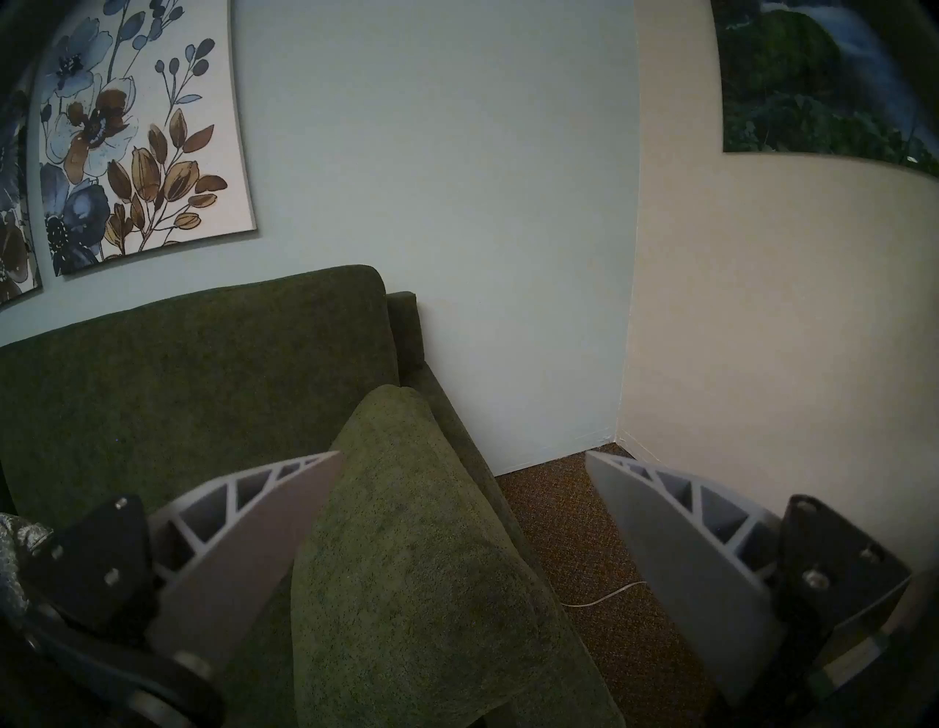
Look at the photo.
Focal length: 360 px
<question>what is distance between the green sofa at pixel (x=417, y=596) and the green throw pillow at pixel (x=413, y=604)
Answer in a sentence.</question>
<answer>Measured point to point, the green sofa at pixel (x=417, y=596) and the green throw pillow at pixel (x=413, y=604) are 7mm apart.</answer>
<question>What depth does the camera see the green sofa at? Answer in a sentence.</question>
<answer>From the lens, the green sofa is about 262mm away.</answer>
